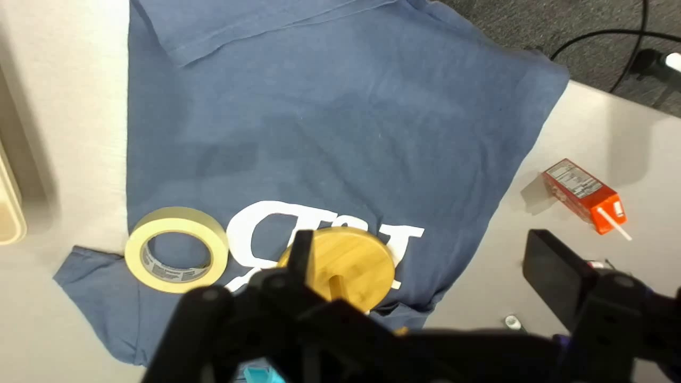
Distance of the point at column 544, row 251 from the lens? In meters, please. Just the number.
0.143
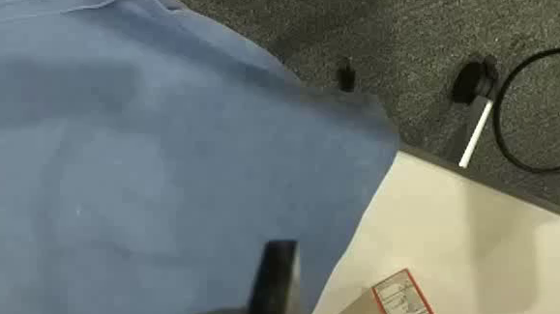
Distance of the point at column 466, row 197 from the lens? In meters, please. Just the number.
0.525
